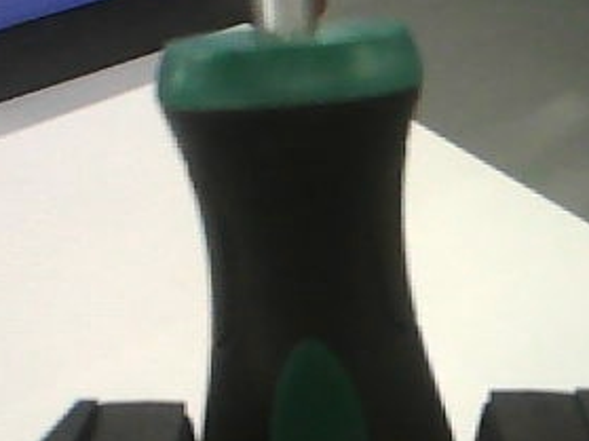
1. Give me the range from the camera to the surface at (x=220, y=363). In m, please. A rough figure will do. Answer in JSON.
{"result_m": 0.10}
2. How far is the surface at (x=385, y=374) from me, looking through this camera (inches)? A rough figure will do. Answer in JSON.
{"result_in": 4}
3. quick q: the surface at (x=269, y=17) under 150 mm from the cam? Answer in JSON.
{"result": true}
